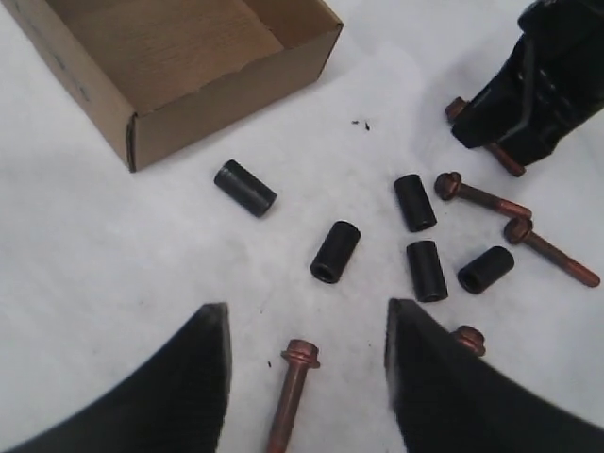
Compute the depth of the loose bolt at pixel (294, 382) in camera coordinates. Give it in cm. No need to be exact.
Looks like 22 centimeters.

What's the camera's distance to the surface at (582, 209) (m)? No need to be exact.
Maybe 0.35 meters.

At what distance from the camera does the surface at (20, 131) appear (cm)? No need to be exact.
Roughly 24 centimeters.

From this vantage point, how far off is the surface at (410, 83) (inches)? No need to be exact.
Maybe 14 inches.

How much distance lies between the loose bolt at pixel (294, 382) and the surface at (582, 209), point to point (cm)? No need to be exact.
About 26 centimeters apart.

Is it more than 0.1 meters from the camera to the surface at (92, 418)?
No

